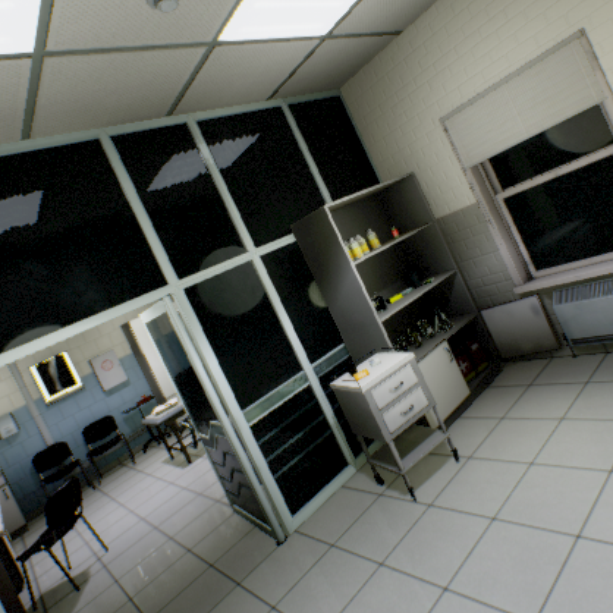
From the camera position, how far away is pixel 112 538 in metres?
5.48

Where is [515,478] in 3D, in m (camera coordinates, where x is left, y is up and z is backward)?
(-1.32, -1.06, -2.98)

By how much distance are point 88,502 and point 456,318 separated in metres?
5.86

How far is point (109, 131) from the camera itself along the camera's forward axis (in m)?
3.47

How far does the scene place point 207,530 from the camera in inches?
178

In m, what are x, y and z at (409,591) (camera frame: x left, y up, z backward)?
(-0.56, -1.46, -2.61)

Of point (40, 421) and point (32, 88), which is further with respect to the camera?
point (40, 421)

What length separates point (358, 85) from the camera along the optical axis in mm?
4577

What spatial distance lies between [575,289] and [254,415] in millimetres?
2809

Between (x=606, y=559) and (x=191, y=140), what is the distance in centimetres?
380

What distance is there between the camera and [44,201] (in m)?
3.22

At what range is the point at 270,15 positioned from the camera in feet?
9.17

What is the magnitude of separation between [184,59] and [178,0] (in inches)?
29.0

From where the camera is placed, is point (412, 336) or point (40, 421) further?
point (40, 421)

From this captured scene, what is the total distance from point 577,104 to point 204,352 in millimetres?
3284

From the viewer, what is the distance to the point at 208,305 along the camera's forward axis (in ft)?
12.1

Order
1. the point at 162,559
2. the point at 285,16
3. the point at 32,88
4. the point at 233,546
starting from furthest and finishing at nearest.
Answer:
the point at 162,559 > the point at 233,546 > the point at 285,16 > the point at 32,88

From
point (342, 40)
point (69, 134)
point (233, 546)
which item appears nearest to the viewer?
point (69, 134)

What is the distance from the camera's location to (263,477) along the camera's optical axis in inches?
145

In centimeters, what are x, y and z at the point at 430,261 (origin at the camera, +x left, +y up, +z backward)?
(-126, 47, -461)

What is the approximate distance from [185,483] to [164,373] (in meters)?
2.95

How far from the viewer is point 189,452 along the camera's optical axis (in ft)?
23.6

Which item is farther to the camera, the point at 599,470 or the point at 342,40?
the point at 342,40
